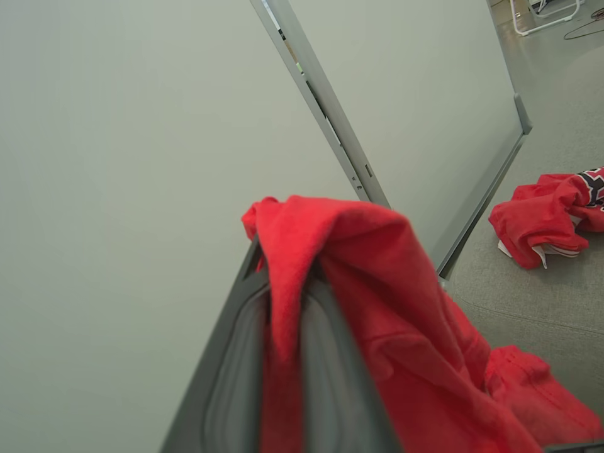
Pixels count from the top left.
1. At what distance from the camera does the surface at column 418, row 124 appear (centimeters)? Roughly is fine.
89 cm
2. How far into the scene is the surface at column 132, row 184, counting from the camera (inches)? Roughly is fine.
17 in
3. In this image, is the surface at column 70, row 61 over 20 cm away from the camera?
yes
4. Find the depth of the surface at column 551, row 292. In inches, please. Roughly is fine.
18 in
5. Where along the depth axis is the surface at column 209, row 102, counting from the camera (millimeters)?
513 mm
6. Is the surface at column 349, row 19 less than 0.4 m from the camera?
no
